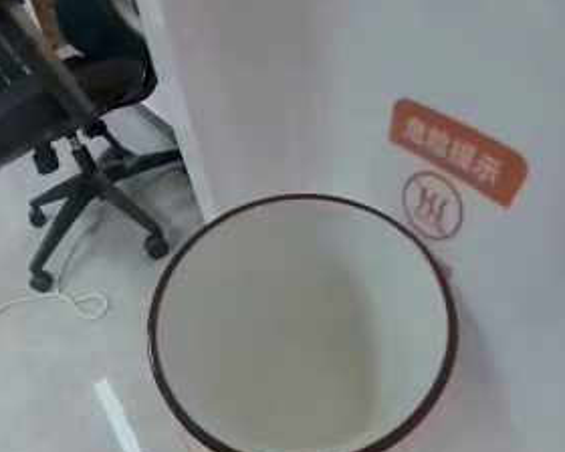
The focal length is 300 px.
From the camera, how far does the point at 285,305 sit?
96mm

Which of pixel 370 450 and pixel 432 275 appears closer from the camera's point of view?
pixel 370 450

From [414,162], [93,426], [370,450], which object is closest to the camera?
[370,450]

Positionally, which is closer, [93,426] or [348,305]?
[348,305]

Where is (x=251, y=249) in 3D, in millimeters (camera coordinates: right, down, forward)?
(-10, 7, 101)

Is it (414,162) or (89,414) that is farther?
(89,414)

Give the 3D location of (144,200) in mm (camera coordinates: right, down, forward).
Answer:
(-452, -97, 1004)

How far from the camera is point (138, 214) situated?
0.85 metres

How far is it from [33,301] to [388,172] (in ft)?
3.52

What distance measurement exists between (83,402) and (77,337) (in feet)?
0.58

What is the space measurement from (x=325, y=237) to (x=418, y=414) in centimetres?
6.1

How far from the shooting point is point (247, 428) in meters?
0.08

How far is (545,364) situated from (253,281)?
9.1cm

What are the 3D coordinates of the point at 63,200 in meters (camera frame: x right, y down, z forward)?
(-0.827, -0.137, 1.084)

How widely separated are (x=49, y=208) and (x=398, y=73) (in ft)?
4.47

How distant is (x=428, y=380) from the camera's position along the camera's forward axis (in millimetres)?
68

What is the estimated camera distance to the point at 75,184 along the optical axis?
0.99 meters

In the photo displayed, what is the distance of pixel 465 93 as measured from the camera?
0.06m

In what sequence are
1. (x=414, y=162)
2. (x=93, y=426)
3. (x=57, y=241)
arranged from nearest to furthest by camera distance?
(x=414, y=162)
(x=93, y=426)
(x=57, y=241)

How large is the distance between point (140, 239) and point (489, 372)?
942mm

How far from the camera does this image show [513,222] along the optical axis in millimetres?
60

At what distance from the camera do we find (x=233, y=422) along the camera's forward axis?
7.7 cm

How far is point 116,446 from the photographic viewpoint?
1.612 feet
